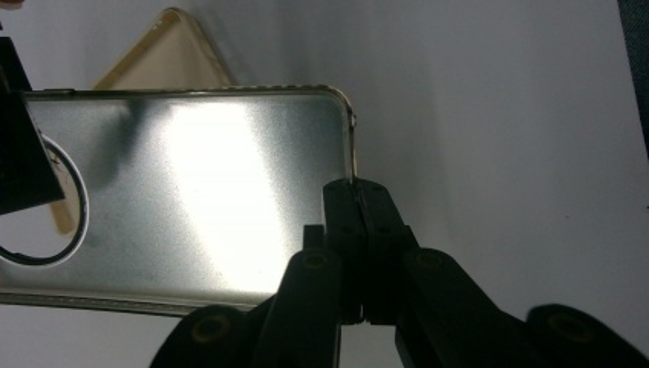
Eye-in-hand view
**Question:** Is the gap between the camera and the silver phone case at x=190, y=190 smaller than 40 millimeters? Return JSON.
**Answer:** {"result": false}

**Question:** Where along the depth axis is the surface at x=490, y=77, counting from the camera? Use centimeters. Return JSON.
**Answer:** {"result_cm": 15.5}

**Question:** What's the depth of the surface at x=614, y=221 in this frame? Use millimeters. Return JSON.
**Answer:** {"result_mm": 138}

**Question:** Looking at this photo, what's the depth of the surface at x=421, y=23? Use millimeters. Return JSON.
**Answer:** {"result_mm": 165}

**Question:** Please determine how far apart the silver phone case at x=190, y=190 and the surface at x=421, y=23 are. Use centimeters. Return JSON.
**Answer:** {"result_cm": 13.6}

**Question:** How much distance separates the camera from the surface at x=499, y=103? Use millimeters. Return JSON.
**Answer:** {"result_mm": 153}

